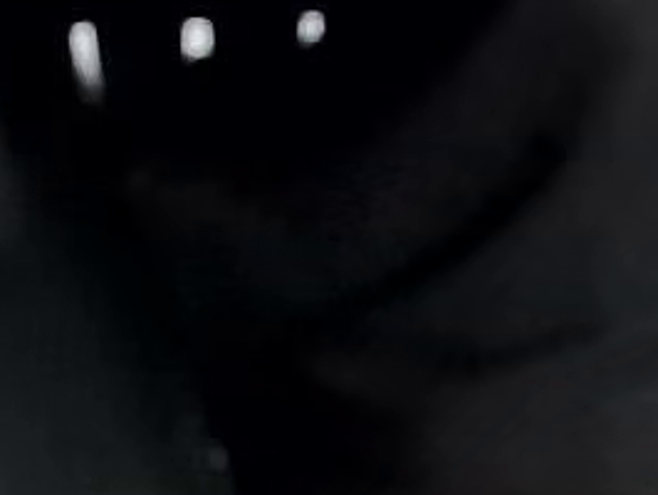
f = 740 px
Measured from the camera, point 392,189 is 12.5cm away.
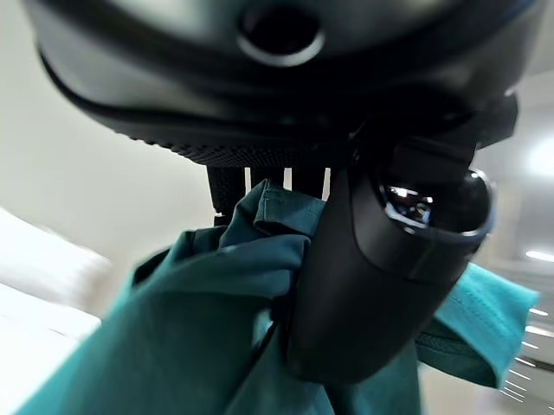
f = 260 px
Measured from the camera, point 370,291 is 6.3cm away.
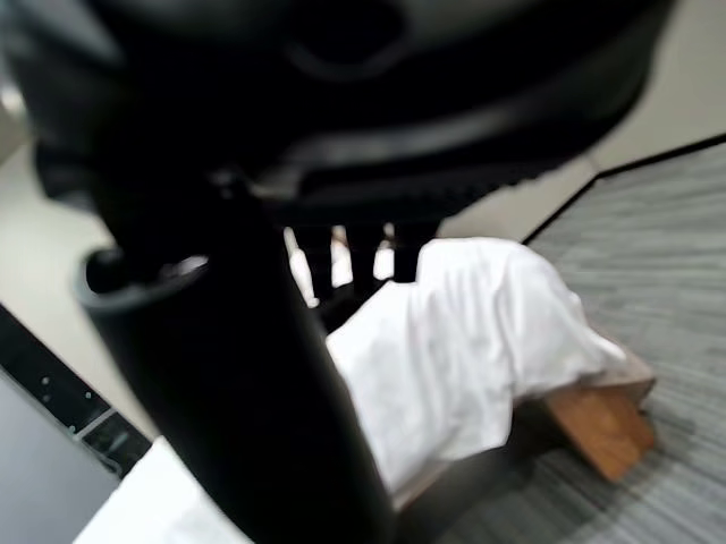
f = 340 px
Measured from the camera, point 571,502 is 74.5cm away.
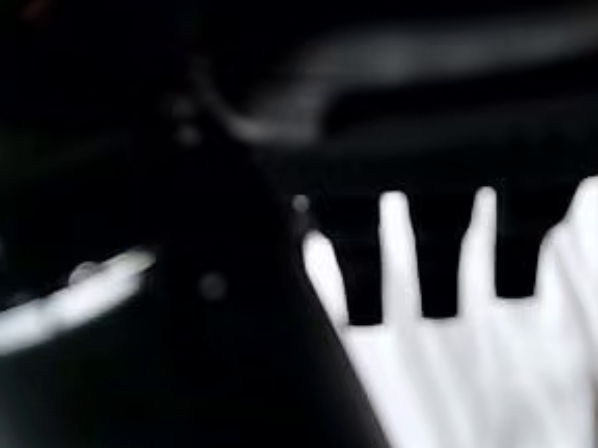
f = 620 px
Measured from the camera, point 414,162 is 6.0cm away.
